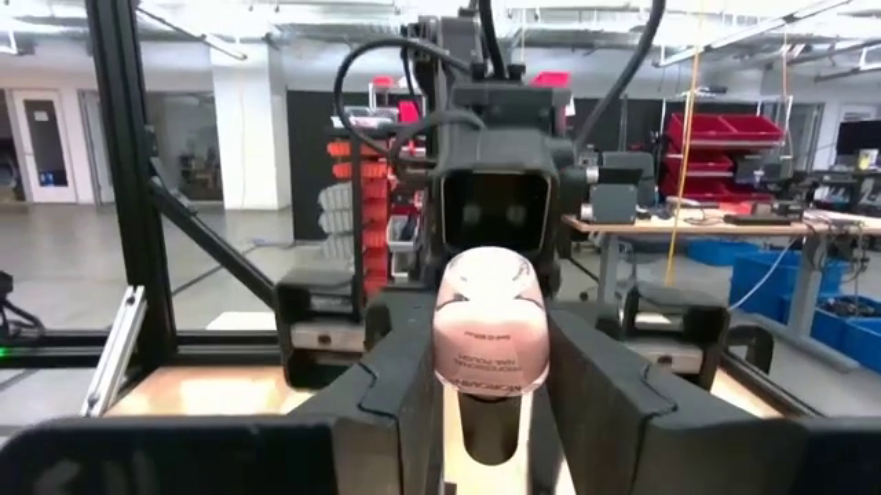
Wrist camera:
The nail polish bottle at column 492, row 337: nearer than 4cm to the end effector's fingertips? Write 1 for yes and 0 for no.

1

